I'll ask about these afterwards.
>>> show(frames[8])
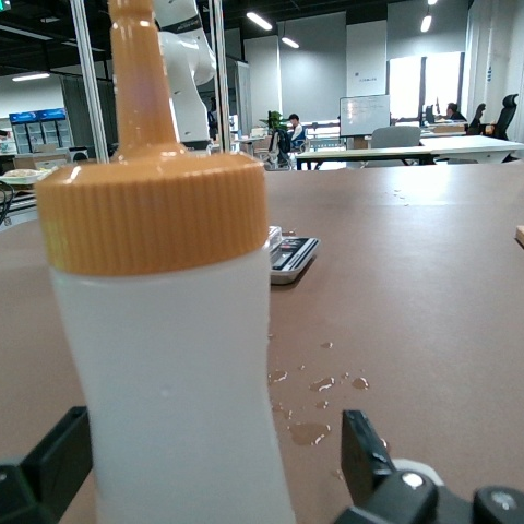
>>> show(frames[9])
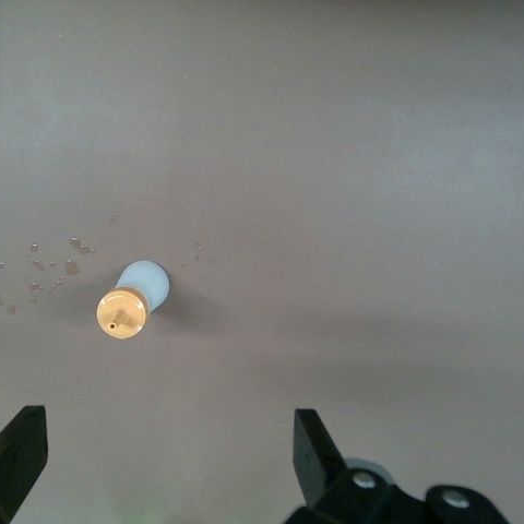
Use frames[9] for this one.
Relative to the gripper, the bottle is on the left.
